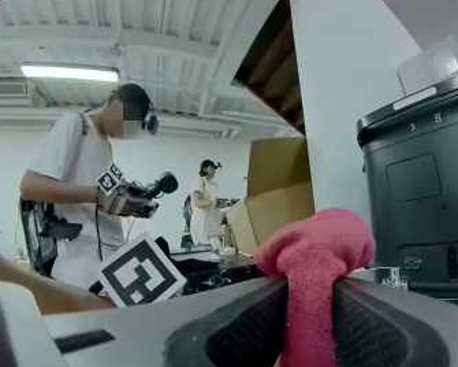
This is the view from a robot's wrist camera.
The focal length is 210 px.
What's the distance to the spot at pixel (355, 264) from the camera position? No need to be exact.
I'd say 90 mm.
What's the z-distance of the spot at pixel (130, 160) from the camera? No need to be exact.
The depth is 3320 mm.
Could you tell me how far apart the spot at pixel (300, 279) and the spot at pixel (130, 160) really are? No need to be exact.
Approximately 3606 mm.
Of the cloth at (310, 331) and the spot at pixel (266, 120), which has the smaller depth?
That's the cloth at (310, 331).
